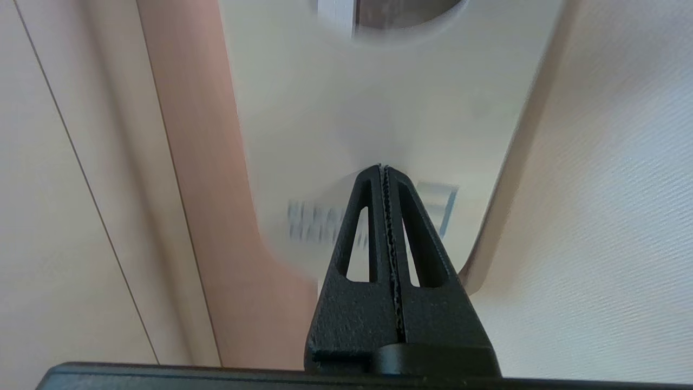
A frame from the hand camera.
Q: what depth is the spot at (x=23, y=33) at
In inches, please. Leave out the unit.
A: 11.9
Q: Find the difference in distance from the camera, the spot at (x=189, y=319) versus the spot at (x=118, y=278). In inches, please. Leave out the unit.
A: 6.6
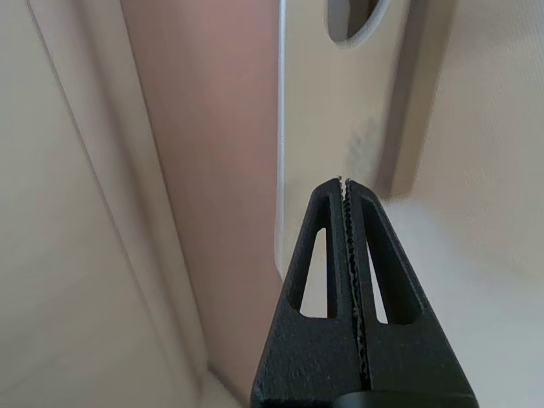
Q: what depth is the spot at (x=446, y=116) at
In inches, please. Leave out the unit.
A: 8.1
